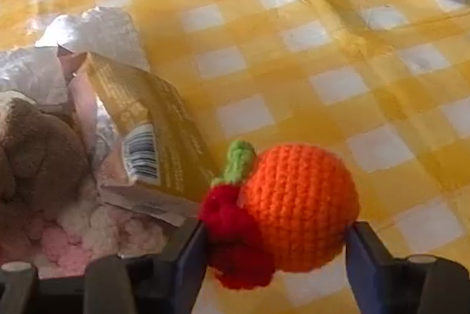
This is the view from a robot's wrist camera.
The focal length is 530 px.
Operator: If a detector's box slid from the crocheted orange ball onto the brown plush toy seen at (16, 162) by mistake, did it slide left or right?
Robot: left
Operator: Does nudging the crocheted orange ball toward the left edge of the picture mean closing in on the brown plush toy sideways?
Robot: yes
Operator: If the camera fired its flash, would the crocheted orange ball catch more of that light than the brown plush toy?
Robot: yes
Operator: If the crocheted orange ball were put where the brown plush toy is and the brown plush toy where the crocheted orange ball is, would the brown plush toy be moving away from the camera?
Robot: no
